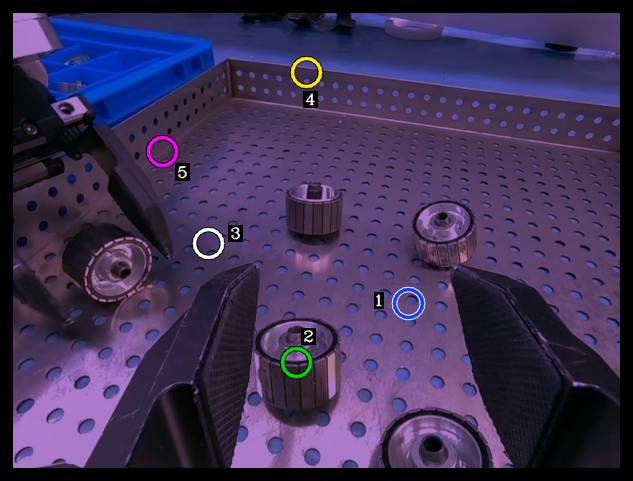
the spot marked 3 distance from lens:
24 cm.
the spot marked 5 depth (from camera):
33 cm.
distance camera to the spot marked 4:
40 cm.
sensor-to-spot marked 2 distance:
15 cm.
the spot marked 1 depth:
21 cm.
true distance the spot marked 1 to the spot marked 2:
8 cm.
